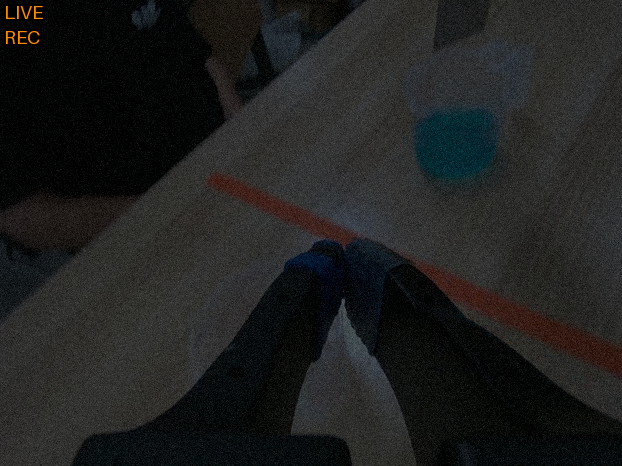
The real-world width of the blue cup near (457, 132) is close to 7.3 centimeters.
